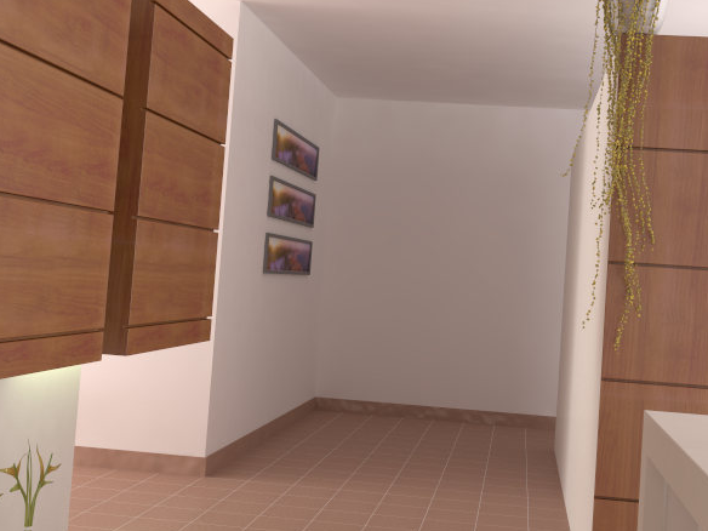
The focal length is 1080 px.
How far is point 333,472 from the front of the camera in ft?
19.7

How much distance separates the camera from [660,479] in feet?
8.83

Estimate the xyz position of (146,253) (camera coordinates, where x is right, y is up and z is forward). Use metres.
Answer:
(-0.66, 0.04, 3.47)

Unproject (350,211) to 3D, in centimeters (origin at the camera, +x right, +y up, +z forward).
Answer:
(-2, 43, 859)

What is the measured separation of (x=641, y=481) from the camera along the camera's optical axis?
9.06 feet

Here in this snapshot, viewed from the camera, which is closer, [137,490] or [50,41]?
[50,41]

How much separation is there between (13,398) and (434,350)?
5295mm

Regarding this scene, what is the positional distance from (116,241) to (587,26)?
322 cm

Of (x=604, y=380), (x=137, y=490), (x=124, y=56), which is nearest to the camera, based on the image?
(x=124, y=56)

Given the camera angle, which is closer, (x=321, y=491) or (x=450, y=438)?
(x=321, y=491)

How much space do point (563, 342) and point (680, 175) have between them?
3378mm

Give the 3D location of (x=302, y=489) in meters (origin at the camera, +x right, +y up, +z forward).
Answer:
(-0.26, -1.12, 5.49)

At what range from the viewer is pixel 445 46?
6409 mm

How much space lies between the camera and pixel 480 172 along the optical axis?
27.7 ft

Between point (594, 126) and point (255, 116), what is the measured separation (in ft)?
6.87

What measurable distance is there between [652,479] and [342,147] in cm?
616

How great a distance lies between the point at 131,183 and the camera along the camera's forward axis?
3.38 meters

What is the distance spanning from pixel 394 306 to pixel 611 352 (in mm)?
4896

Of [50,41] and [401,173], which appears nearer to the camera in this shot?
[50,41]

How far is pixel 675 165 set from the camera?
3638 millimetres

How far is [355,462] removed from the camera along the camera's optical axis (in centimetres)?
634

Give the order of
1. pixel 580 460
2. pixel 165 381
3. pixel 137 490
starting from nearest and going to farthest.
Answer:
pixel 580 460, pixel 137 490, pixel 165 381

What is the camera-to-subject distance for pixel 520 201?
838 centimetres
